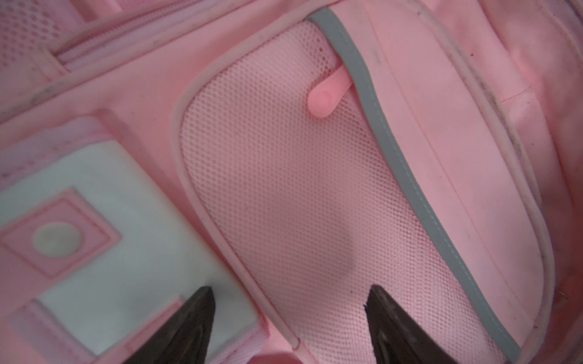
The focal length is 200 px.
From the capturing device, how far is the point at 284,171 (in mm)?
102

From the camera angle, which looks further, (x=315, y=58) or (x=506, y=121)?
(x=506, y=121)

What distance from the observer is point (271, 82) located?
3.84 inches

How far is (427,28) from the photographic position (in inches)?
4.52

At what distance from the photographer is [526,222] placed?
0.126m

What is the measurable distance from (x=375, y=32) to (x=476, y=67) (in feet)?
0.235

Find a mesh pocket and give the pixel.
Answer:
(284, 176)

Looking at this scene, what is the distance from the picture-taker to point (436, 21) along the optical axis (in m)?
0.117

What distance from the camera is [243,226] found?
0.323 feet

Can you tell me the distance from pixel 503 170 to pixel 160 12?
0.660ft

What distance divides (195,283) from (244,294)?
23mm

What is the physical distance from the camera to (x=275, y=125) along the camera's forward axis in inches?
3.94

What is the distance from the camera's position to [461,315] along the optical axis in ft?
0.399

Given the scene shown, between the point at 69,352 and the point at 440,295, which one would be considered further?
the point at 440,295

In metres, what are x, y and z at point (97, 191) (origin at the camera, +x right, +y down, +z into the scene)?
(-0.080, 0.004, 0.085)

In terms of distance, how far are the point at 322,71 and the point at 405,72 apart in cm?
4.8

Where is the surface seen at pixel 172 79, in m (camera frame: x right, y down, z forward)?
(-0.056, -0.045, 0.097)
